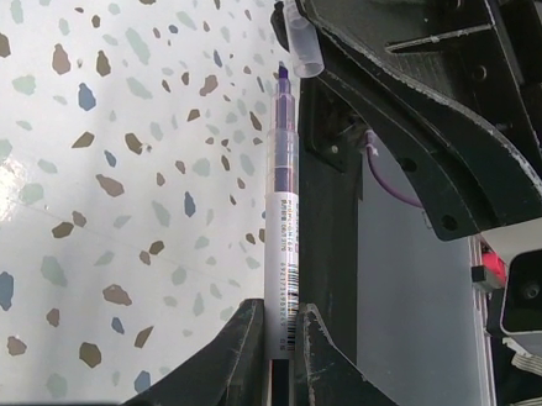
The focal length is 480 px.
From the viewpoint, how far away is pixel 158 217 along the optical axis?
35.1cm

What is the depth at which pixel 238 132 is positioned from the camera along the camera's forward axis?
44.5 cm

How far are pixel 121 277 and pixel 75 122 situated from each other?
103 mm

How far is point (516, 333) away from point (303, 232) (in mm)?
292

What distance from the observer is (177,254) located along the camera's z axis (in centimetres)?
35.5

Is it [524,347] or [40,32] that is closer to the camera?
[524,347]

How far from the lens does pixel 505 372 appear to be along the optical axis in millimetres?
1009

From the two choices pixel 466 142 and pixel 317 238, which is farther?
pixel 317 238

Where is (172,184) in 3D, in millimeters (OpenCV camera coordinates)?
(-73, -13, 368)

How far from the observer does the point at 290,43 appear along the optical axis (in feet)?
0.53

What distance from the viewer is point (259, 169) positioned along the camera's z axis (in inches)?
17.91

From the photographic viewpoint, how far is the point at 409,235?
0.68 meters

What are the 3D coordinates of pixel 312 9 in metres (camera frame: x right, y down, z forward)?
(0.014, -0.062, 0.157)

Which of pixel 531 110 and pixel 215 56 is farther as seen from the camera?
pixel 215 56

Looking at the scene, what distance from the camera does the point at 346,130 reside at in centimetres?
56.1

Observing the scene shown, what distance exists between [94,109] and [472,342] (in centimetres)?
70.9

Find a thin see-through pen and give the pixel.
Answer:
[282, 178]

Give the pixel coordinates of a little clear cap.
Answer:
(301,36)

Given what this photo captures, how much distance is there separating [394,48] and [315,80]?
38.2 cm
